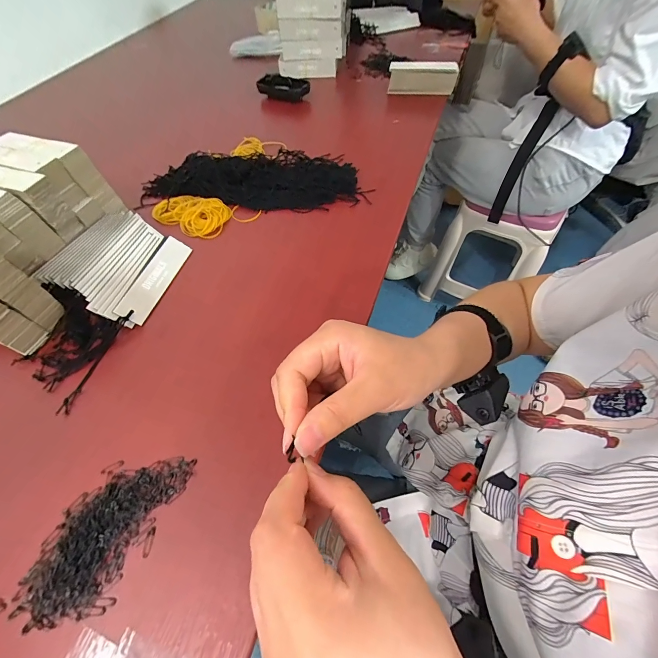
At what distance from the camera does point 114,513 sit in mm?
253

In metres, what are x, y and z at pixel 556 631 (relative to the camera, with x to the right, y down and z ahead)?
(0.137, 0.182, 0.185)

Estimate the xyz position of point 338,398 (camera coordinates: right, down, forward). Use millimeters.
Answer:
(5, 38, 168)

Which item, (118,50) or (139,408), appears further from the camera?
(118,50)

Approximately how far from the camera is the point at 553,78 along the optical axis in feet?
2.08

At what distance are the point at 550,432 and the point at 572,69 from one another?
783 mm

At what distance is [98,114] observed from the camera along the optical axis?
3.598 ft

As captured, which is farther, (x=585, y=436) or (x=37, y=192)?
(x=37, y=192)

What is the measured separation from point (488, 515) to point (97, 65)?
1.52m

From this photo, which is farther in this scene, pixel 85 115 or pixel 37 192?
pixel 85 115

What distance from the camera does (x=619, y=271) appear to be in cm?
24.4

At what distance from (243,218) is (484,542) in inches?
18.95

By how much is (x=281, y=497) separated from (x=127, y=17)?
6.705 feet

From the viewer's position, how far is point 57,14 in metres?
1.33

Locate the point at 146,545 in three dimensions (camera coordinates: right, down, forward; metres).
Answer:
(-0.146, 0.173, 0.245)

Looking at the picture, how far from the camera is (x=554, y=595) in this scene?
0.633 feet

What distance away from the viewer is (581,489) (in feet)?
0.64

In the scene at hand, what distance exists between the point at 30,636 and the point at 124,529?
0.08 m

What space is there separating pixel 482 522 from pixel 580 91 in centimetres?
85.4

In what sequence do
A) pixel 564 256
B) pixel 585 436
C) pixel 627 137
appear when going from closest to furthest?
pixel 585 436 < pixel 627 137 < pixel 564 256

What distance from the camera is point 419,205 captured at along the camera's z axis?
3.816 ft

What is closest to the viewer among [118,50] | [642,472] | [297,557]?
[297,557]

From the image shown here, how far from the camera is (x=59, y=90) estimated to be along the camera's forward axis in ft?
3.44
